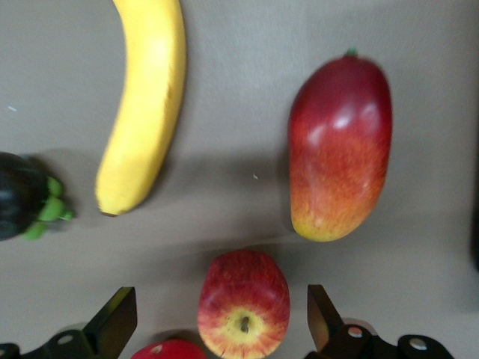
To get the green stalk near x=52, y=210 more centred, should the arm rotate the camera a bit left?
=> yes
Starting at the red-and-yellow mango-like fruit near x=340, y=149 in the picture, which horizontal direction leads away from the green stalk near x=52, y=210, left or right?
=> right
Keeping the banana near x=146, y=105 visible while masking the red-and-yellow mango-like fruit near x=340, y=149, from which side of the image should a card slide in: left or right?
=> right
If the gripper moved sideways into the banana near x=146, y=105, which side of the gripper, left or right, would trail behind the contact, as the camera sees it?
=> right
